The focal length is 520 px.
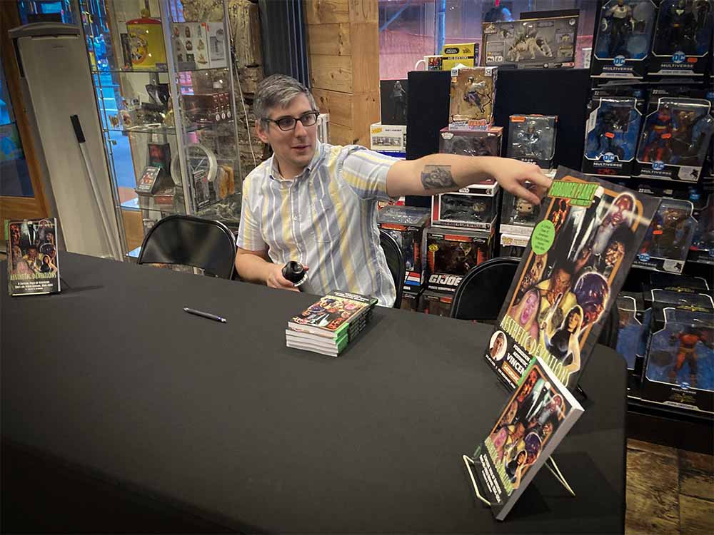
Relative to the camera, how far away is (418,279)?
290 centimetres

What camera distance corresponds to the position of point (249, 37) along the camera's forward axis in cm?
374

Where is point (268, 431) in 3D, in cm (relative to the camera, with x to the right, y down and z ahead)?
(-16, 30, 96)

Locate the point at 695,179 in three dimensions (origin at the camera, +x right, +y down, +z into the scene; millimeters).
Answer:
(1364, -356, 2100)

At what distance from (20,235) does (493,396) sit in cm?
144

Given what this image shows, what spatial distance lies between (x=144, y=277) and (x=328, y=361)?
2.71ft

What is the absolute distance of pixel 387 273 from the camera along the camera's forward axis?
1929 millimetres

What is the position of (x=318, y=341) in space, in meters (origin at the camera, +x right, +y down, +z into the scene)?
(-0.09, 0.17, 1.21)

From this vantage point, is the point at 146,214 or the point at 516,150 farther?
the point at 146,214

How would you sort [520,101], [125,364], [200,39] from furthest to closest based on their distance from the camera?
[200,39], [520,101], [125,364]

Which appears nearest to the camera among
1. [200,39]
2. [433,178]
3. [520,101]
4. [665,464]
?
[433,178]

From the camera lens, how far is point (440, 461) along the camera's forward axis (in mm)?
870

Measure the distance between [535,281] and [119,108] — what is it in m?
3.41

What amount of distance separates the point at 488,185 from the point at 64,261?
1.94 meters

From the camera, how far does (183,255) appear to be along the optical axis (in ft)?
7.13

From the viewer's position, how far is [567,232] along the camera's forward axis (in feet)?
3.10

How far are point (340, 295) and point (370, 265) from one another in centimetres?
51

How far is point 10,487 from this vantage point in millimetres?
1021

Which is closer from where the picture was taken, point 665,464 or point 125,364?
point 125,364

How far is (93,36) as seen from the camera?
3512mm

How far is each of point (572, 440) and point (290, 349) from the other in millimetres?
637

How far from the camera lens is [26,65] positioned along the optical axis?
3.57m

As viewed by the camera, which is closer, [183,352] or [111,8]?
[183,352]
